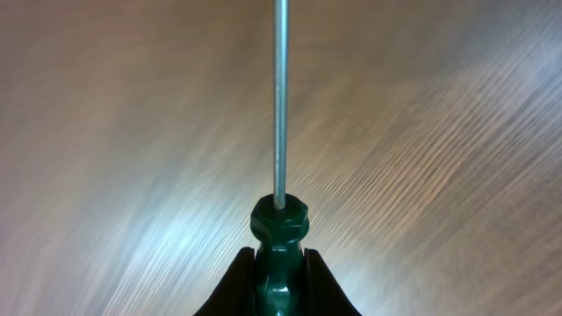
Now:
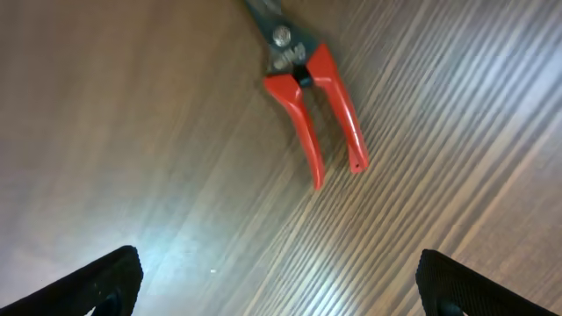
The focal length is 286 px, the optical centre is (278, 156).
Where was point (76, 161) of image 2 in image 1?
[395, 48]
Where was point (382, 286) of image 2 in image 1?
out of view
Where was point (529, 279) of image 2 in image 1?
out of view
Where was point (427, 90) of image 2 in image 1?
out of view
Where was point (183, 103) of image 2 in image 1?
out of view
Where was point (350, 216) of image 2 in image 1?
out of view
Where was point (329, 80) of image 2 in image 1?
out of view
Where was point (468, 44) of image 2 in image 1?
out of view
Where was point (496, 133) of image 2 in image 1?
out of view
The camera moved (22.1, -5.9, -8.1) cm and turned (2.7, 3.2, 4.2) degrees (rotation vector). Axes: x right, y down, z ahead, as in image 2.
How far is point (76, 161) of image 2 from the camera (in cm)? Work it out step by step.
Same point in image 1: (395, 48)
Lens distortion: small
Corrected for the turn = (395, 48) rotated by (-2.7, -3.2, -4.2) degrees = (368, 58)
Shift in x = 368 - 76 = 292 px
Pixels from centre = 368 - 278 = 90 px
Depth = (focal length × move right - pixels from centre × move ahead) / shift = (286 × 22.1 - 90 × (-8.1)) / 292 = (6320.6 - (-729)) / 292 = 7049.6 / 292 = 24.1 cm
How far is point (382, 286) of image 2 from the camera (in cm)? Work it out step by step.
Same point in image 1: out of view, so can't triangulate
Depth by eye ≈ 26.7 cm
